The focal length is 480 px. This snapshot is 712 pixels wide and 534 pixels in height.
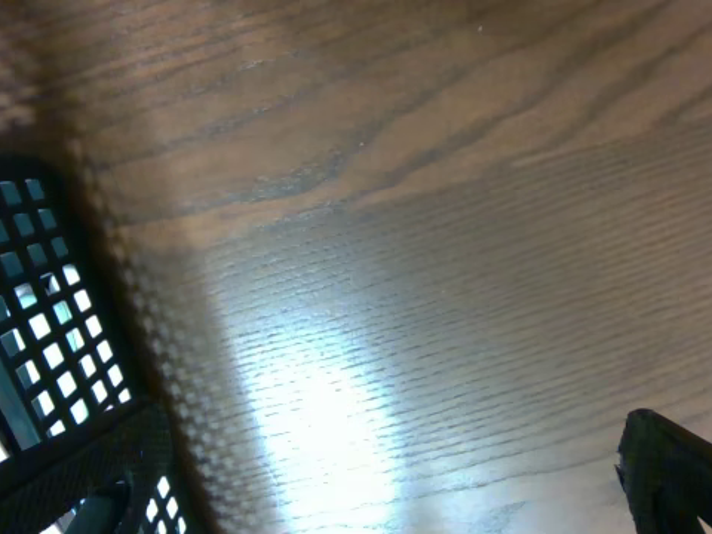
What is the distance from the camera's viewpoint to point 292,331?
24.1cm

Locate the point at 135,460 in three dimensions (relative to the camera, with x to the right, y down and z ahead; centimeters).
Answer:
(-3.9, 3.5, 8.9)

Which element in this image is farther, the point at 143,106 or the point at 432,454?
the point at 432,454

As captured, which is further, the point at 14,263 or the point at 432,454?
the point at 432,454

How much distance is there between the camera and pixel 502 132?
21.1 centimetres

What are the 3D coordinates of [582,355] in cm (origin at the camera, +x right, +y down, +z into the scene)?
(11.5, 4.5, 23.6)

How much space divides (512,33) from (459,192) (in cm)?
7.1

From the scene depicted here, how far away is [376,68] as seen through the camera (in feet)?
0.679

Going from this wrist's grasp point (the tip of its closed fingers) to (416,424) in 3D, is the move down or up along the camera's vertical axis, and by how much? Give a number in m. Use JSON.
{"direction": "down", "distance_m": 0.048}

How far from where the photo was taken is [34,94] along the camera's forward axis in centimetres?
21.8

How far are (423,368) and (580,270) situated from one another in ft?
0.298

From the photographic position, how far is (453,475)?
25.8cm

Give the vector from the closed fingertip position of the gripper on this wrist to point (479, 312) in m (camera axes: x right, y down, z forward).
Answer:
(0.054, -0.012, 0.138)

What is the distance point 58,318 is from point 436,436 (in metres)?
0.182

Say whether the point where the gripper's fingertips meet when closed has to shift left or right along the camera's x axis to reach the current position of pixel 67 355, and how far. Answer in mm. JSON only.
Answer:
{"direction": "left", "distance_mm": 119}

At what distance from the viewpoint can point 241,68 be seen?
0.690ft

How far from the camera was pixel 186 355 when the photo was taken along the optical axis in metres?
0.247

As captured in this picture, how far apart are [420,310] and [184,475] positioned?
157mm

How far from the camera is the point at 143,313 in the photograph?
9.54 inches

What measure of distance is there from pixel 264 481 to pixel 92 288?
0.435ft

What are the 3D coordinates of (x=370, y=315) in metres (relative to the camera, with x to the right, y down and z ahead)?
(0.007, 0.024, 0.236)

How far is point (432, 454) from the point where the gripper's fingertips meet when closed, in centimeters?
17.7

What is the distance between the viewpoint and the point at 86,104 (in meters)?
0.218

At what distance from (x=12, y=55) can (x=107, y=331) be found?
0.125 m

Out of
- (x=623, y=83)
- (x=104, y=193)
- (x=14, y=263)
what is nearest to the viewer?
(x=14, y=263)

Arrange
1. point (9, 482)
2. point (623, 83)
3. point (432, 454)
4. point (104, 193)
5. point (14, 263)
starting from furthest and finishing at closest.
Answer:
point (432, 454)
point (104, 193)
point (623, 83)
point (14, 263)
point (9, 482)

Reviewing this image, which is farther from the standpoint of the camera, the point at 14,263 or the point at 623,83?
the point at 623,83
